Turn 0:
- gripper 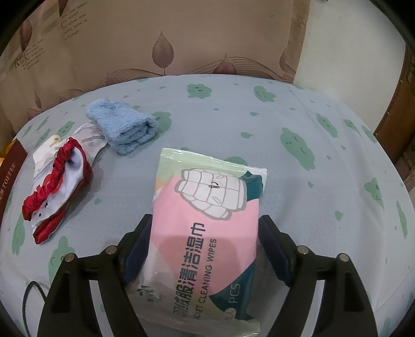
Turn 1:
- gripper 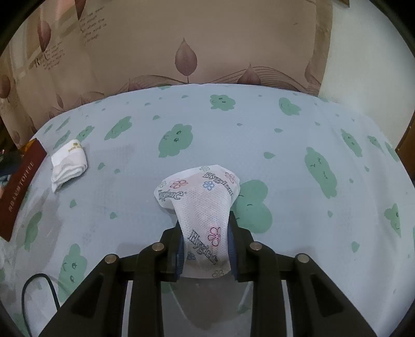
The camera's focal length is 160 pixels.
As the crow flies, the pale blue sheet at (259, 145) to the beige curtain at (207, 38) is 26 cm.
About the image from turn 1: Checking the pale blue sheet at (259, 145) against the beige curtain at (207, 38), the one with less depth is the pale blue sheet.
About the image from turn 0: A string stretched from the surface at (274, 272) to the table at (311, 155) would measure 14 cm.
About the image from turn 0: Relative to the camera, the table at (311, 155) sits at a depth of 17 cm.
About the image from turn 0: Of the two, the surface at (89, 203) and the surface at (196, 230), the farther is the surface at (89, 203).
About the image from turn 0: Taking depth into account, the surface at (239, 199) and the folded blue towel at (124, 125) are 13 cm apart.
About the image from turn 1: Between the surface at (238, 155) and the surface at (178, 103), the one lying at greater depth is the surface at (178, 103).
